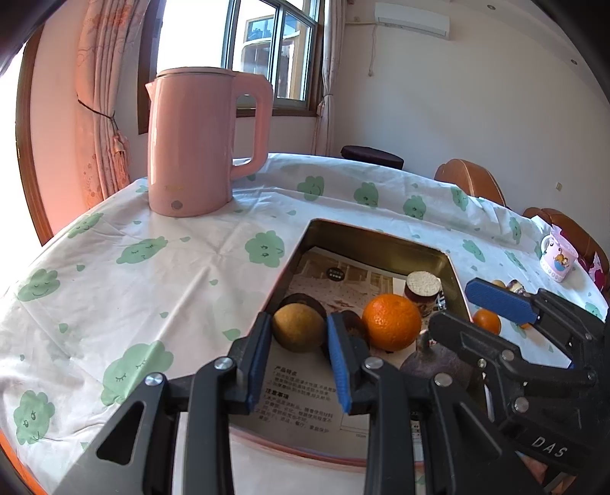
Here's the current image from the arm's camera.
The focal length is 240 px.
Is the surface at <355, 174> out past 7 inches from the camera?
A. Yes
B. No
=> A
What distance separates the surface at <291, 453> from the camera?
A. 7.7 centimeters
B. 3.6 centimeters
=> A
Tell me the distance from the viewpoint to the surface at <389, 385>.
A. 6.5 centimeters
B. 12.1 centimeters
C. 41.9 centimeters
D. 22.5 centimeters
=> A
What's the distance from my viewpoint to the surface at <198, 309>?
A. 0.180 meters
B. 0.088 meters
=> A
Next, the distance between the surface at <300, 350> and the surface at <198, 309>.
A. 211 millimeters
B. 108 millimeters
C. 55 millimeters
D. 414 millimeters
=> B
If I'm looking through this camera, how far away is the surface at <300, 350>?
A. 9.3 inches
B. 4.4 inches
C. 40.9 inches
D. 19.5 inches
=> B
